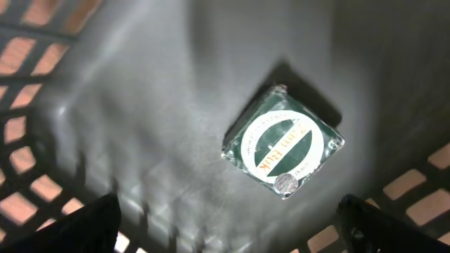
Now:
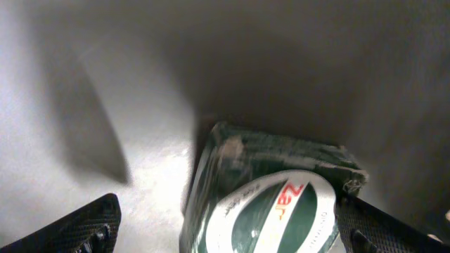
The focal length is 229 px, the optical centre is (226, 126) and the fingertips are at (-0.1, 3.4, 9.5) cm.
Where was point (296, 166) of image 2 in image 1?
[308, 114]
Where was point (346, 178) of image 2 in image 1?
[332, 137]
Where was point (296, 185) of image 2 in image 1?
[304, 127]
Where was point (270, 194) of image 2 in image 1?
[288, 124]
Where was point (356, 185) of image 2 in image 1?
[336, 144]
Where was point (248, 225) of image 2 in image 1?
[270, 138]
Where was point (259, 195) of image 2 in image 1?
[283, 121]
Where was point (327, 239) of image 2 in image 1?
[307, 174]
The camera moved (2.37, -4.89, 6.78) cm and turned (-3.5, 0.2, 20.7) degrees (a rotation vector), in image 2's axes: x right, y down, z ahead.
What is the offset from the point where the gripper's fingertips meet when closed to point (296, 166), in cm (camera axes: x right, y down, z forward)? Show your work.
Match in image 1: (308, 114)
Lens distortion: small
Without the rotation = (308, 114) rotated by (3.5, -0.2, -20.7) degrees = (296, 72)
Shift in y = 72 - 166 = -94 px
Pixels from centre = 72 - 126 = -54 px
Depth = (focal length * move down - pixels from centre * move ahead) / shift = (229 * (-4.89) - (-54) * 6.78) / (-94) = (-1119.81 - (-366.12)) / (-94) = -753.69 / (-94) = 8.0 cm
Right of the camera = (x - centre x) * depth / focal length = (296 - 226) * 8.0 / 229 = 2.4 cm
Down from the camera = (y - centre y) * depth / focal length = (166 - 126) * 8.0 / 229 = 1.4 cm
Offset = (right, down, depth) - fingertips = (2.4, 1.4, 8.0) - (-0.1, 3.4, 9.5) = (2.5, -2.0, -1.5) cm
Between the fingers? no
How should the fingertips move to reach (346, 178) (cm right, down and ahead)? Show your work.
Match in image 1: (332, 137)
Lens distortion: small
Without the rotation = (332, 137) rotated by (3.5, -0.2, -20.7) degrees = (326, 85)
Shift in y = 85 - 178 = -93 px
Pixels from centre = 85 - 126 = -41 px
Depth = (focal length * move down - pixels from centre * move ahead) / shift = (229 * (-4.89) - (-41) * 6.78) / (-93) = (-1119.81 - (-277.98)) / (-93) = -841.83 / (-93) = 9.1 cm
Right of the camera = (x - centre x) * depth / focal length = (346 - 226) * 9.1 / 229 = 4.8 cm
Down from the camera = (y - centre y) * depth / focal length = (178 - 126) * 9.1 / 229 = 2.1 cm
Offset = (right, down, depth) - fingertips = (4.8, 2.1, 9.1) - (-0.1, 3.4, 9.5) = (4.9, -1.3, -0.4) cm
Between the fingers? maybe
